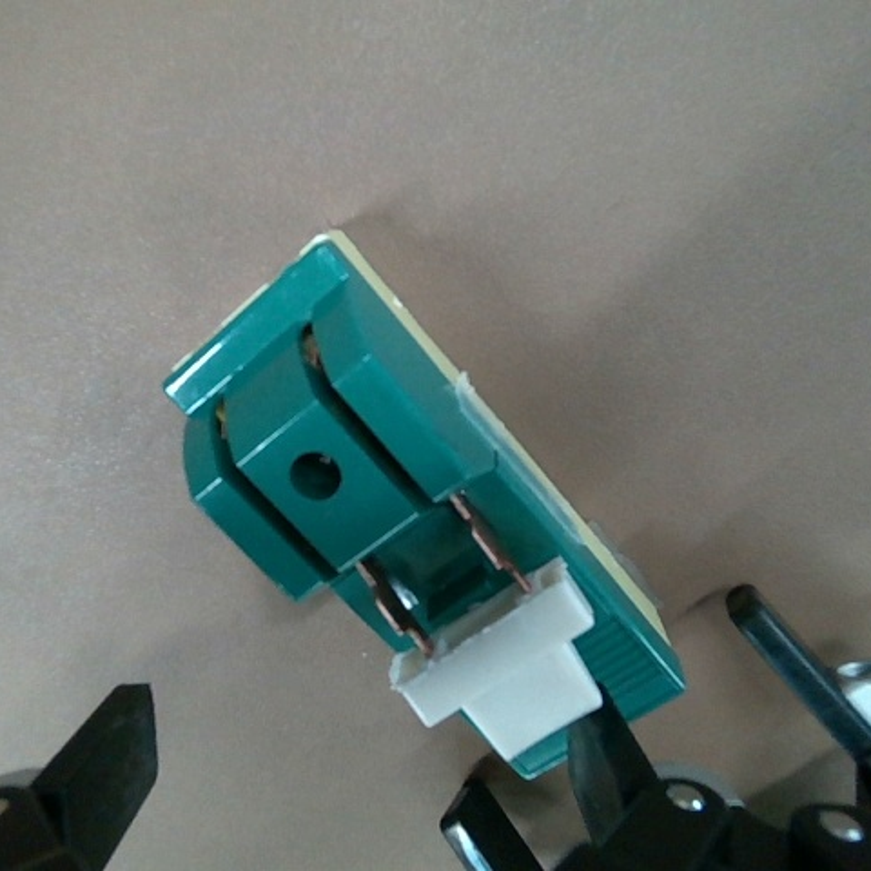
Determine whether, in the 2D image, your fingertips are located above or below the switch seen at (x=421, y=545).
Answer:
Below
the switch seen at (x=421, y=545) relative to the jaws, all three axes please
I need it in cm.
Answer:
Right by 1.3 centimetres; up by 4.4 centimetres; back by 3.1 centimetres
